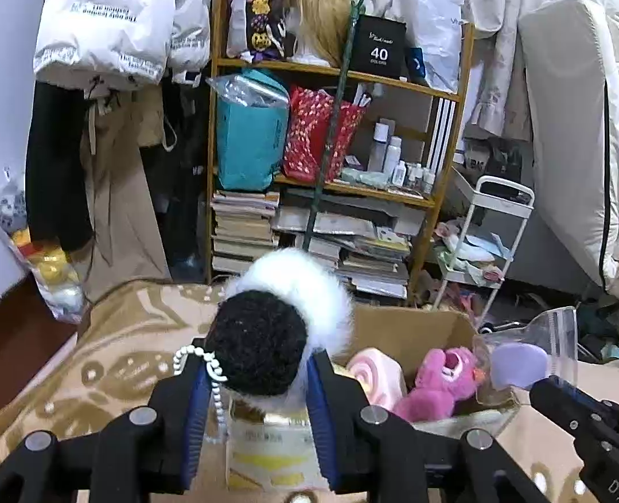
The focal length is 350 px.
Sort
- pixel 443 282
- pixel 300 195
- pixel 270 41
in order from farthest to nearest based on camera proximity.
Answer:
1. pixel 300 195
2. pixel 443 282
3. pixel 270 41

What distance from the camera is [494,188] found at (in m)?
0.839

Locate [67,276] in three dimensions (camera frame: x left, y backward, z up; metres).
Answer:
(0.718, -0.881, -0.073)

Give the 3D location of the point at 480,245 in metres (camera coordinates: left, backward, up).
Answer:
(-0.516, -0.975, 0.021)

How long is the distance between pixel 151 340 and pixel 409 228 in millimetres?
921

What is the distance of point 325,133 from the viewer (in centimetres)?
92.9

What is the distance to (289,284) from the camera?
118 mm

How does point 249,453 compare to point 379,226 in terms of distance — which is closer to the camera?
point 249,453

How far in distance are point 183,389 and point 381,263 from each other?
1114 mm

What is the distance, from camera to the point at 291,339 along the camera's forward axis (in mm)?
108

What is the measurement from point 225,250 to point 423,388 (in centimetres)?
89.0

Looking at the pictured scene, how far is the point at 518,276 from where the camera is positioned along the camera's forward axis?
1.423 metres

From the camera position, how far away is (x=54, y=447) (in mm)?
56

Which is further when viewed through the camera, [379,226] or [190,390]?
[379,226]

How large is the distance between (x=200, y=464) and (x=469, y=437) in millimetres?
292

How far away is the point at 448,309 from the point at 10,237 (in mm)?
1398

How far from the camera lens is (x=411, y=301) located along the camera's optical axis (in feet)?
3.953

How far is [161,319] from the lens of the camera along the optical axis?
17.81 inches

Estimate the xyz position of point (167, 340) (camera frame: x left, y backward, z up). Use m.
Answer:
(0.182, -0.424, -0.116)

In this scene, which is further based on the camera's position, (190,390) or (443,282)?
(443,282)

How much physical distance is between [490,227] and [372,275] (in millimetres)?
474

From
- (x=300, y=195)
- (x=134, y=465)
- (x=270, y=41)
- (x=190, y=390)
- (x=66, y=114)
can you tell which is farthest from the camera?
(x=300, y=195)

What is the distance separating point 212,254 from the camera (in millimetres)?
1114
